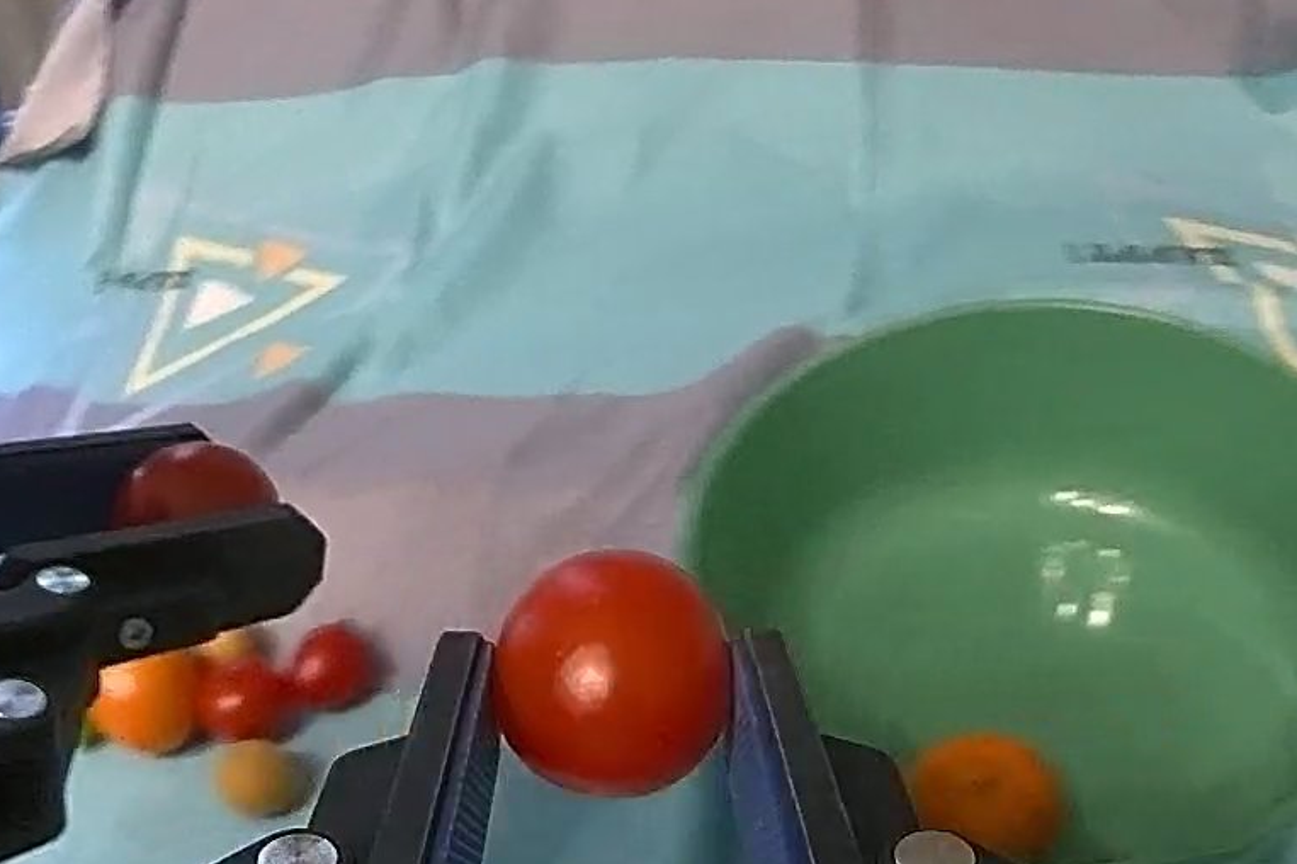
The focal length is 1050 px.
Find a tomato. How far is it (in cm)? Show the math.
Location: (612, 664)
Edges: (612, 551), (612, 795)
Size in the image = 795 − 551 = 244 px
Real size ≈ 2.7 cm
Distance = focal length × real size / size in the image = 1050 × 2.7 / 244 = 11.6 cm
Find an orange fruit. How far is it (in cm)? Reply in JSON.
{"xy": [979, 786], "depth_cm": 23.7}
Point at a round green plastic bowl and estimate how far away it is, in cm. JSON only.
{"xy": [1112, 541], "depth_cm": 32.3}
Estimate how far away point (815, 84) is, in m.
0.559
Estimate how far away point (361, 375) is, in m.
0.501
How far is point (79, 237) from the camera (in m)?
0.647
